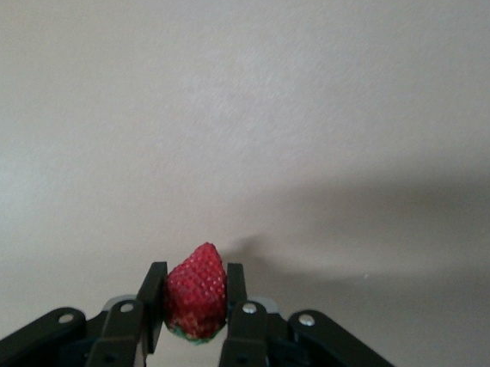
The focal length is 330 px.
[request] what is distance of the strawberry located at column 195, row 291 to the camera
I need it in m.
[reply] 0.126 m
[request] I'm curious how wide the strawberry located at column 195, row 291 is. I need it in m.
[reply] 0.025 m
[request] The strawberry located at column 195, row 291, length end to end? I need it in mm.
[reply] 36 mm
